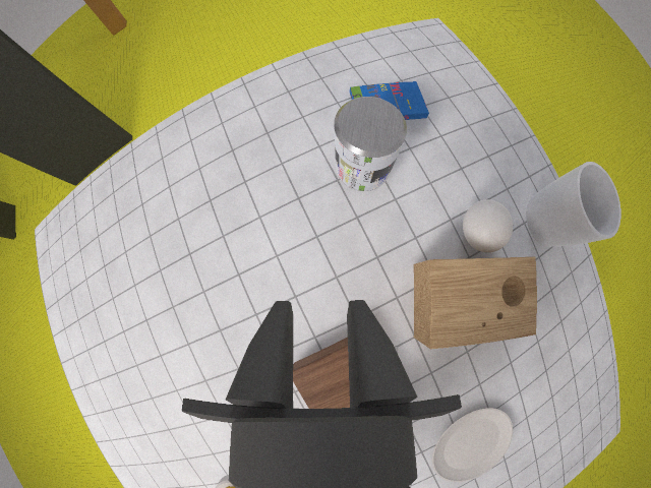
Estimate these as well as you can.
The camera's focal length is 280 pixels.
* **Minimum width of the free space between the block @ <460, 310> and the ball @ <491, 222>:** 1.0 centimeters
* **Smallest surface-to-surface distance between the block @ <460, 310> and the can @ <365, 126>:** 10.8 centimeters
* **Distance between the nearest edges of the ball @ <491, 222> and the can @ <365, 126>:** 10.9 centimeters
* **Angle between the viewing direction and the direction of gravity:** 9°
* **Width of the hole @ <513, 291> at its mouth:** 3.5 centimeters
